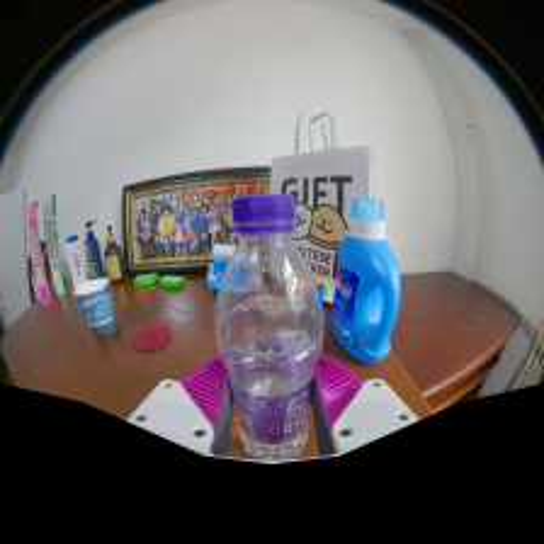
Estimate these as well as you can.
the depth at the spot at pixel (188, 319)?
About 422mm.
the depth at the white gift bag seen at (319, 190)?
About 430mm.
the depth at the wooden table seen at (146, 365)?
About 274mm.
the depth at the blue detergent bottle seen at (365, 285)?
About 276mm.
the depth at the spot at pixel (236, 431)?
About 187mm.
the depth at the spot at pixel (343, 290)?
About 322mm.
